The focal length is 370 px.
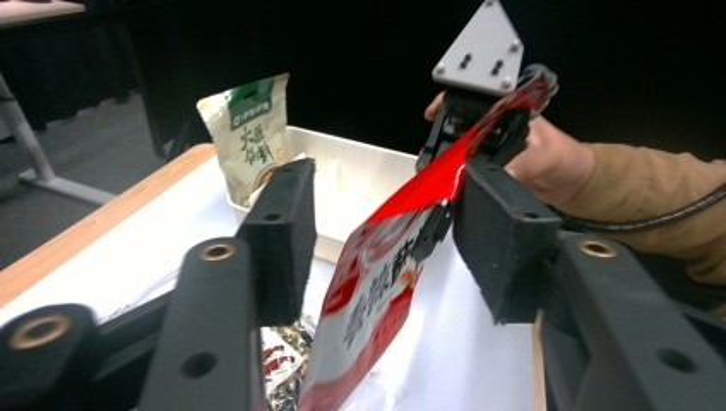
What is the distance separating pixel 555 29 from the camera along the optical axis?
0.693 meters

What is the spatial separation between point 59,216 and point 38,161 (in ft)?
0.880

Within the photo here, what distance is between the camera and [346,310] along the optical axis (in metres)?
0.176

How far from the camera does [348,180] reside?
1.703ft

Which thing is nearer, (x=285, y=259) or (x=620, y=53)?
(x=285, y=259)

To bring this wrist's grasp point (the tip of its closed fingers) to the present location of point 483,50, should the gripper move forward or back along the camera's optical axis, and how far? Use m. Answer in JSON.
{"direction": "forward", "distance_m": 0.145}

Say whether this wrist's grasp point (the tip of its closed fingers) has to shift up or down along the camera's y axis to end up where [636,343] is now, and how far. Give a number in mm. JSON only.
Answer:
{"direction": "down", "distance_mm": 24}

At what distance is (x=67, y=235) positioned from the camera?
0.466m

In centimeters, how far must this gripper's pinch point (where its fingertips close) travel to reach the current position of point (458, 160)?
2.8

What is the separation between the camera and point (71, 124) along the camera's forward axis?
209.0 centimetres

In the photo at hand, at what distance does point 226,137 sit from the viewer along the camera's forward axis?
1.360 ft

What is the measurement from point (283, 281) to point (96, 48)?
8.978ft

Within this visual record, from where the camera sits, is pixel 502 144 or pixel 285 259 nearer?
pixel 285 259

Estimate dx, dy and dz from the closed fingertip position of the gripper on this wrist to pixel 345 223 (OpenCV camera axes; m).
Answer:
(-0.029, 0.028, 0.390)

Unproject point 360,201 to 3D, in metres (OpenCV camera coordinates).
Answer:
(-0.004, -0.007, 0.525)

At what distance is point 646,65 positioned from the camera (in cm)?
65.3

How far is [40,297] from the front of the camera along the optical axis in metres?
0.374

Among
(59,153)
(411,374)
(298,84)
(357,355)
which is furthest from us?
(59,153)

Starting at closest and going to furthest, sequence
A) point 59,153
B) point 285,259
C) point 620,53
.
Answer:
point 285,259 → point 620,53 → point 59,153

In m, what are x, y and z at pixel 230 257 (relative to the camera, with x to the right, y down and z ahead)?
(-0.027, 0.010, 0.075)

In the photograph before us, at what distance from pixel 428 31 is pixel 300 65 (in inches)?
14.07

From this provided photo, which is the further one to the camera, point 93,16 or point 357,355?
point 93,16

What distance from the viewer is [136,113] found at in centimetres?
226.4

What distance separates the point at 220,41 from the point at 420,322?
1.085 meters

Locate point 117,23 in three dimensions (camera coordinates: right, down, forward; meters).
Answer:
(-0.781, -0.581, 1.171)

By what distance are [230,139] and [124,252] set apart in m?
0.183

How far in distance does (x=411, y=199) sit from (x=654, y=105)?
0.782m
